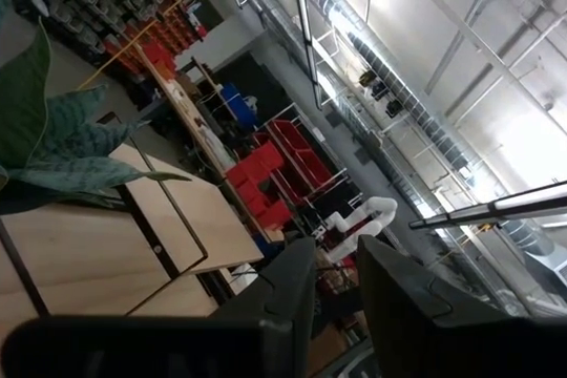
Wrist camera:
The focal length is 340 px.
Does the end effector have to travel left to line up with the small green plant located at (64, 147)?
yep
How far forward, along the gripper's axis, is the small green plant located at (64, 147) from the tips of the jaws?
185 millimetres
